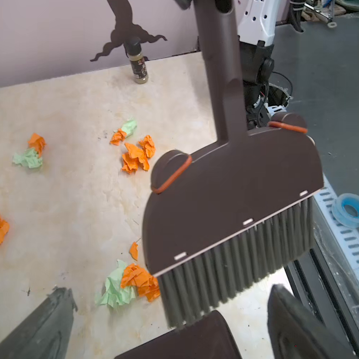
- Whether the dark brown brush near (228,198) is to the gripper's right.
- yes
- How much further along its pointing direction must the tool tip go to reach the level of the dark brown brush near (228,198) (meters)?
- Approx. 0.071 m.
